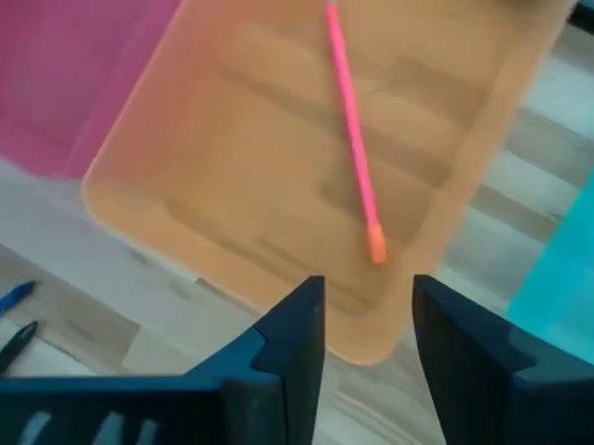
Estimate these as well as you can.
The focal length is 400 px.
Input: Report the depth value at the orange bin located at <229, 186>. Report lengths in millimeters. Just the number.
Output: 285
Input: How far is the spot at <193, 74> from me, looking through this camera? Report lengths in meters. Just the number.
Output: 0.273
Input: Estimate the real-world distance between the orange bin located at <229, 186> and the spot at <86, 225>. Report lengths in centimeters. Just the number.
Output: 10.8
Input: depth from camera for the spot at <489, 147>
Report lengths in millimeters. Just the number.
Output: 258
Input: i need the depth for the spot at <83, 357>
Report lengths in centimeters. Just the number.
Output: 29.3
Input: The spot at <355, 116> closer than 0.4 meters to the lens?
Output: Yes
